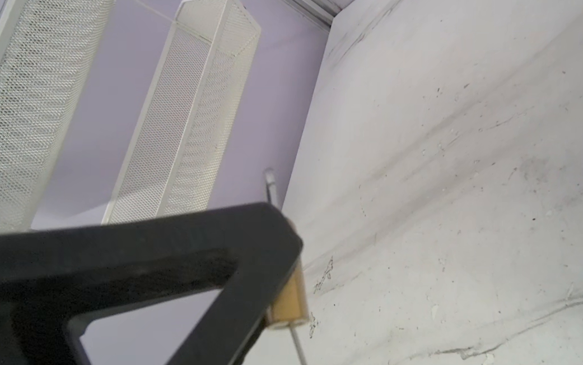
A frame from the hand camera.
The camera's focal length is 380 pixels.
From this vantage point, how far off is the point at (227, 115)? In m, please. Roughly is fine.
Maybe 0.49 meters.
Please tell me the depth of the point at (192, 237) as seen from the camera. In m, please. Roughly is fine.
The depth is 0.09 meters.
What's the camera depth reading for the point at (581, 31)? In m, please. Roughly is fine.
Estimated at 0.25 meters.
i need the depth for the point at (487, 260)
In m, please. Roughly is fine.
Maybe 0.26 meters.
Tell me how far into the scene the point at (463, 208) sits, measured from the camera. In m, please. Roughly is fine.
Estimated at 0.29 meters.
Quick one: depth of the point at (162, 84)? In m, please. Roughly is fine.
Roughly 0.56 meters.
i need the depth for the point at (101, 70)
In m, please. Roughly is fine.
Close to 0.54 meters.
